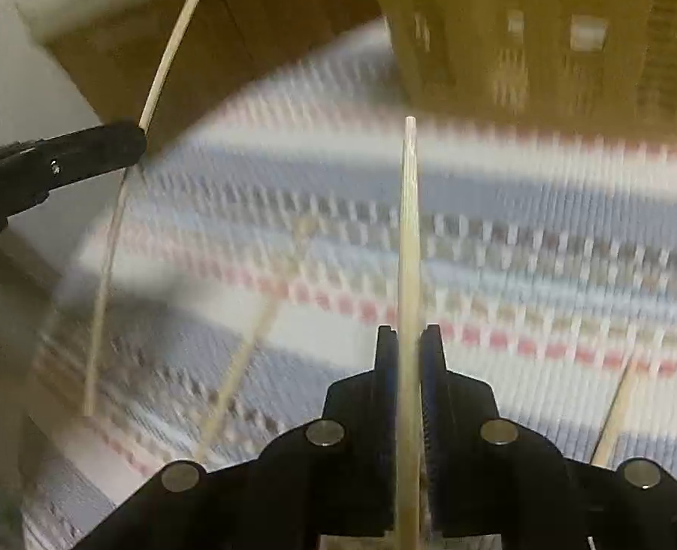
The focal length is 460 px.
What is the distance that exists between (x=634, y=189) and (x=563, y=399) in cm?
11.7

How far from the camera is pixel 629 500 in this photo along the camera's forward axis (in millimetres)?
57

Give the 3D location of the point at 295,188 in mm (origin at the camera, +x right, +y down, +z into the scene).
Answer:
(-27, -53, 284)

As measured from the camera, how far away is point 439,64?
0.230m

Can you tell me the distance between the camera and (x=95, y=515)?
20.9cm

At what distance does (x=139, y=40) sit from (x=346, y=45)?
34.5cm

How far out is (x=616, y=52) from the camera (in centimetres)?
16.4

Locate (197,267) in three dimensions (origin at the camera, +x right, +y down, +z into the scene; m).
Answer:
(-0.088, -0.004, 0.279)

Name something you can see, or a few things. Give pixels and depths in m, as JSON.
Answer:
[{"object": "striped mat", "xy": [674, 232], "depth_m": 0.180}]

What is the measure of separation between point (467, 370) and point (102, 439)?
20.9cm

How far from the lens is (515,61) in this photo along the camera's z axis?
0.659ft

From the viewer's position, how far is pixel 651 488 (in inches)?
2.27

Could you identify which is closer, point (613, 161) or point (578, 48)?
point (578, 48)

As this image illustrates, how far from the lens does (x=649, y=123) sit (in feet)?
0.621

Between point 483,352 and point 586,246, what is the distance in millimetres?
72

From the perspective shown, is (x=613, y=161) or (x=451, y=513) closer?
(x=451, y=513)

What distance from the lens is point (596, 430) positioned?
0.157m

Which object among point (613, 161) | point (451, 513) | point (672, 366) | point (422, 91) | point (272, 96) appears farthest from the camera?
point (272, 96)
